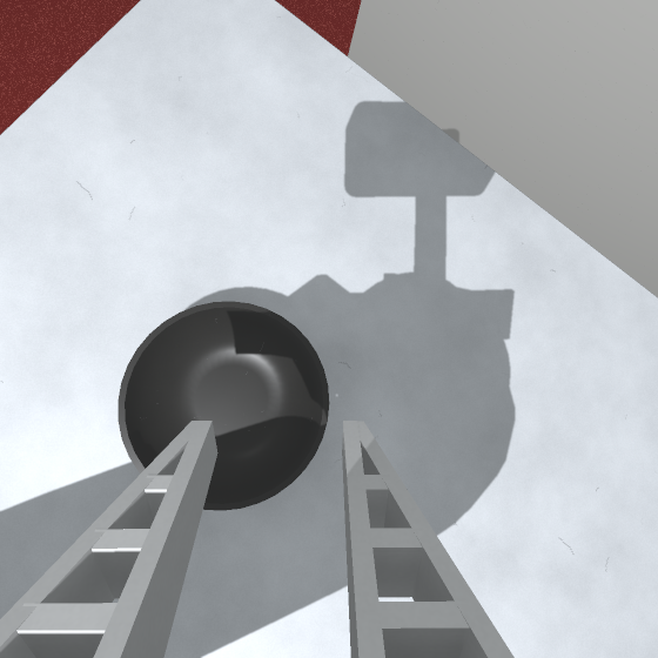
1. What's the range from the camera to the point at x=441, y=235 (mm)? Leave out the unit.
258
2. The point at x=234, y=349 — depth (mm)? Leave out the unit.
225
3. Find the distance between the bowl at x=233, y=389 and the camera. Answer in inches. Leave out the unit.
8.8
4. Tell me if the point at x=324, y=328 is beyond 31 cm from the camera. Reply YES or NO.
NO
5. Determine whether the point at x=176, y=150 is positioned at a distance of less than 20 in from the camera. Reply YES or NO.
YES
